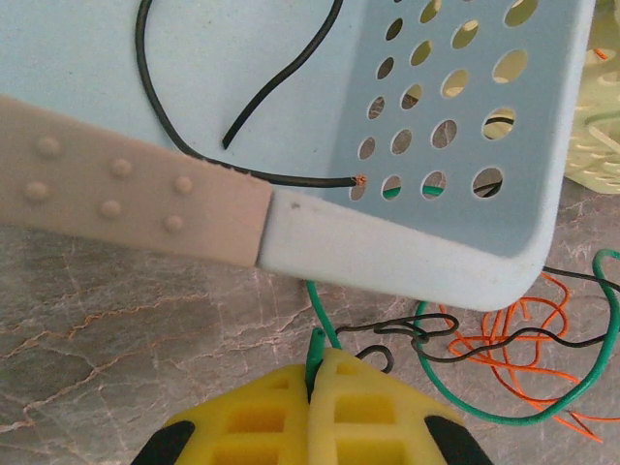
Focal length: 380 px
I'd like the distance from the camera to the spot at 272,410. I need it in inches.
2.7 in
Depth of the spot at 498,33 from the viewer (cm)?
9.7 cm
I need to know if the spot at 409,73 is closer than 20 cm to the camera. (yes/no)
Yes
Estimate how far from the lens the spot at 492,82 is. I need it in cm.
9.5 cm
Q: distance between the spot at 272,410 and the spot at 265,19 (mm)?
124 mm
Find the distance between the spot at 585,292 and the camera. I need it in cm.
25.9 cm
